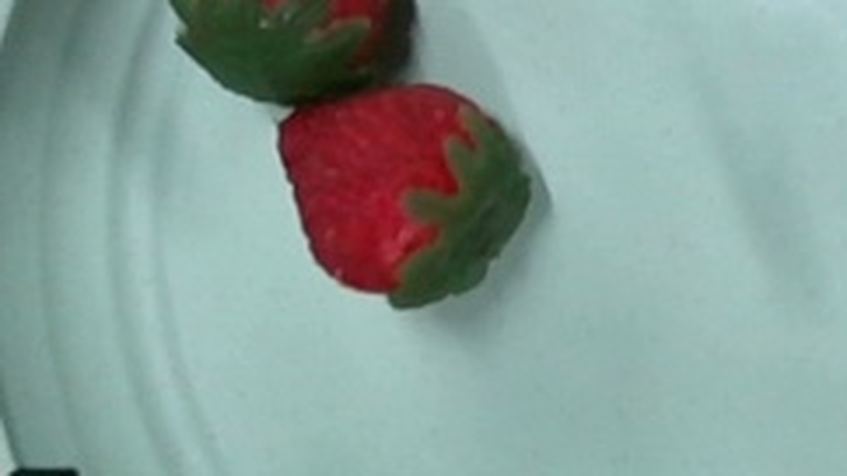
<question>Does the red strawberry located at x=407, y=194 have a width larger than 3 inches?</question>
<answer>no</answer>
